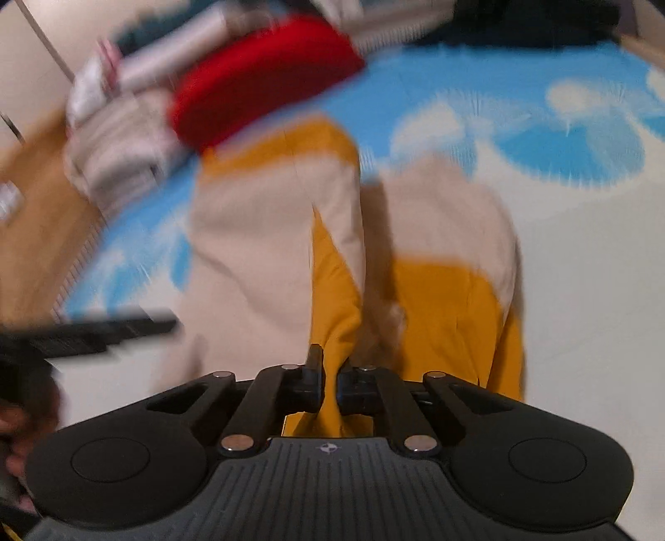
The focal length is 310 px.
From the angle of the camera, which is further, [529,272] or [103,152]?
[103,152]

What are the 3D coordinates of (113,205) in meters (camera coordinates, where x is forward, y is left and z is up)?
(1.017, 0.890, 0.301)

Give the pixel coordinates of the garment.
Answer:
(332, 333)

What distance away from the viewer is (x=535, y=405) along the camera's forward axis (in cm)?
18.4

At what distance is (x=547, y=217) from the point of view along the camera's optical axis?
266 millimetres

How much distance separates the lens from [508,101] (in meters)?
0.409

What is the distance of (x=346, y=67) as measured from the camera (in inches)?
27.09

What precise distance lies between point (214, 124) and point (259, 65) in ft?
0.785

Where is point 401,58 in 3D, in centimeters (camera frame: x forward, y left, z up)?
(73.4, -20.6, 65.3)

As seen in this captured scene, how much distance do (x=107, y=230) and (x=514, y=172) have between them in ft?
4.446

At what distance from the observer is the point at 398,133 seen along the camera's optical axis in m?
0.480

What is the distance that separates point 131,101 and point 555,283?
1192 mm

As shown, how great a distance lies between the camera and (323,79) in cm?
71.0

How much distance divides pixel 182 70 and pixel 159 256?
627 mm

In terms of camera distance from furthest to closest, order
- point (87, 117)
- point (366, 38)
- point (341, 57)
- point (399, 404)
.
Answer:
point (366, 38) > point (87, 117) > point (341, 57) > point (399, 404)

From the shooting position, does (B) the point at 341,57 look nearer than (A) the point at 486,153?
No

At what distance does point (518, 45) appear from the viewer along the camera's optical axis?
1.687 ft

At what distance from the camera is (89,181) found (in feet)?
2.989
